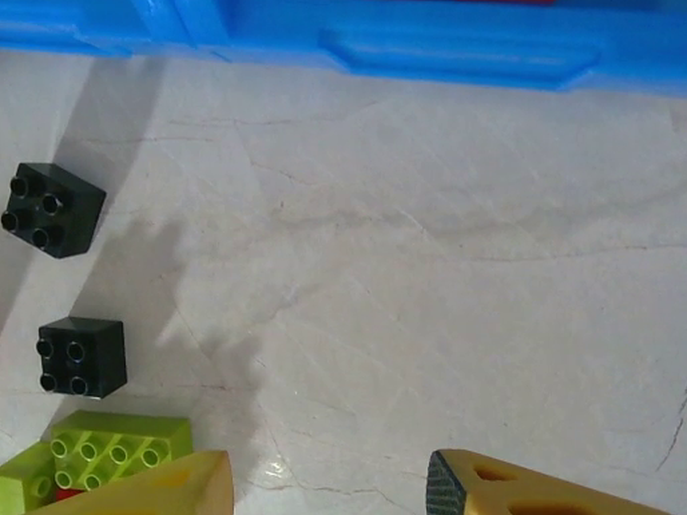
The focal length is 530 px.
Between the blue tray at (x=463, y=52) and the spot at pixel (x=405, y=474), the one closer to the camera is the blue tray at (x=463, y=52).
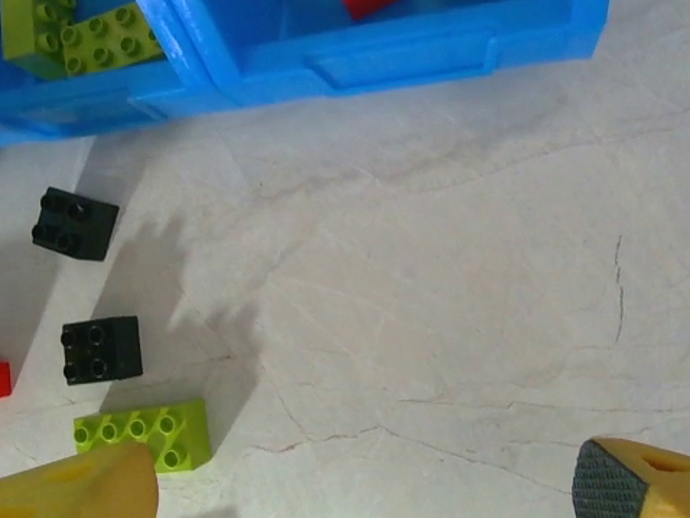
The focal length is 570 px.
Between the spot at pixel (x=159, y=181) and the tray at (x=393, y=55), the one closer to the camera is the tray at (x=393, y=55).
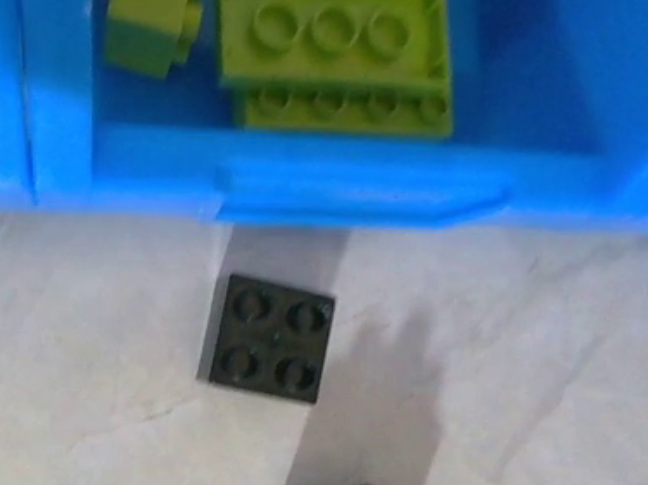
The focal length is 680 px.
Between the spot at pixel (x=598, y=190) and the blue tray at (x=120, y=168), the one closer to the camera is the blue tray at (x=120, y=168).
